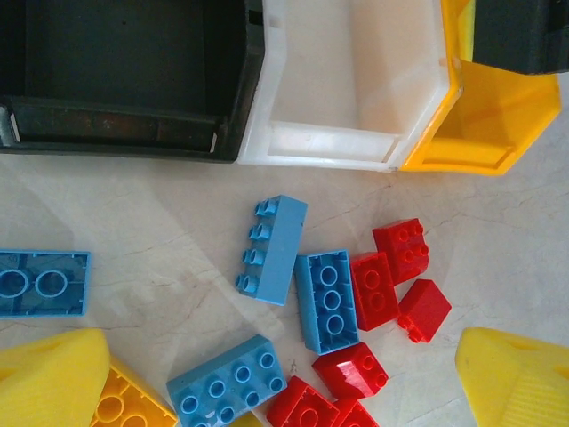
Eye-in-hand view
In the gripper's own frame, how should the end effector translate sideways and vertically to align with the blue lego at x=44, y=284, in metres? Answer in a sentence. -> To center the blue lego at x=44, y=284 on the tool axis, the gripper moves 0.114 metres to the left and 0.032 metres down.
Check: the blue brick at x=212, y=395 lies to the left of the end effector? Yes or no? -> yes
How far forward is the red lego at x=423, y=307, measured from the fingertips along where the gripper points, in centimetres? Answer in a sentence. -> Depth-wise, along the approach, the red lego at x=423, y=307 lies in front of the fingers by 14.2 centimetres.
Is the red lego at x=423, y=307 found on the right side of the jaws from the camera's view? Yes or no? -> yes
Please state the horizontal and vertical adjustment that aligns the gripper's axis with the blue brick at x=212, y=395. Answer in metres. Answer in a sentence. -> To center the blue brick at x=212, y=395 on the tool axis, the gripper moves 0.037 metres to the left and 0.099 metres down.
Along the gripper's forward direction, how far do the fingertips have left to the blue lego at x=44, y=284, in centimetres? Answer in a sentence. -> Measured along the approach axis, the fingertips are short of the blue lego at x=44, y=284 by 6.8 centimetres.
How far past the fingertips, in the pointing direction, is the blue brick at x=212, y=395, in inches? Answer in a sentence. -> In the gripper's forward direction, the gap from the tips to the blue brick at x=212, y=395 measures 2.3 inches.
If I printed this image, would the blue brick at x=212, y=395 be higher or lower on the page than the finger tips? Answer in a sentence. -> The blue brick at x=212, y=395 is lower in the image.
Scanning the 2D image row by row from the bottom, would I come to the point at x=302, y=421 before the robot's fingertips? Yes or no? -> Yes.
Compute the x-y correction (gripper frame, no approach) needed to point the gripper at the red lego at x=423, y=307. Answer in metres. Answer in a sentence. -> To line the gripper up with the red lego at x=423, y=307 in its own frame, it should move 0.111 metres to the right and 0.110 metres down.
